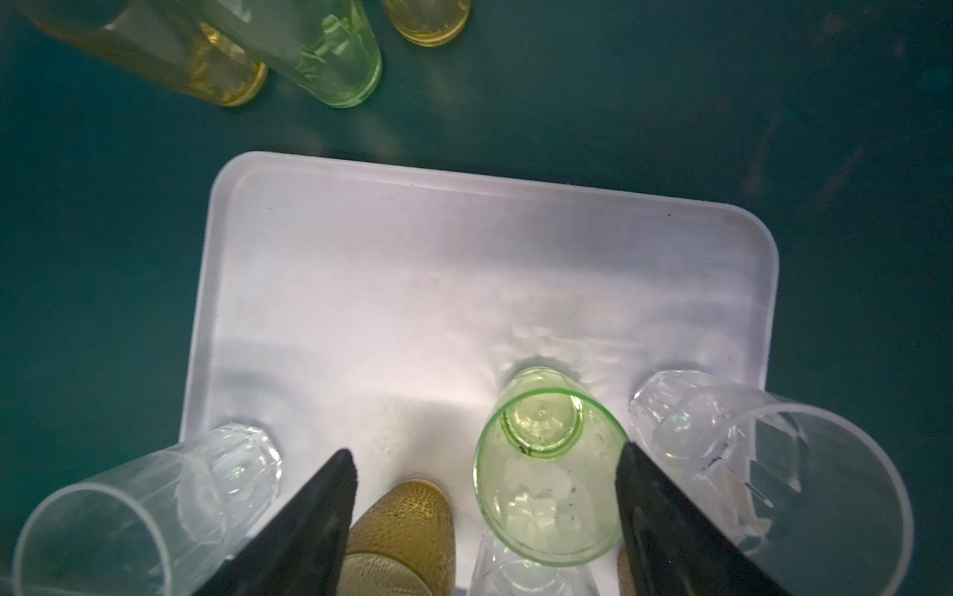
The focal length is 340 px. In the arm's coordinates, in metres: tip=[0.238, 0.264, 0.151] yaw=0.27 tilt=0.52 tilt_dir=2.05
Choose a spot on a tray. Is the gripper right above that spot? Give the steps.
Tray: at (412, 288)
Going straight down, the gripper lands at: (498, 362)
Offset right in the picture ≈ -0.059 m
Offset up in the picture ≈ 0.048 m
Picture right, in the arm's axes = (cos(yaw), sin(yaw)) = (cos(0.27), sin(0.27)) = (0.964, 0.267)
Picture up, in the arm's axes = (-sin(yaw), cos(yaw)) = (-0.267, 0.964)
Move = offset right * picture right + offset up * picture up = -0.059 * (0.964, 0.267) + 0.048 * (-0.267, 0.964) = (-0.070, 0.031) m
Goal = tip + move = (0.238, 0.264) + (-0.070, 0.031) = (0.168, 0.295) m
Distance to move = sqrt((-0.070)^2 + 0.031^2) = 0.077 m
Lined up (within 0.02 m)? 0.077 >= 0.02, so no
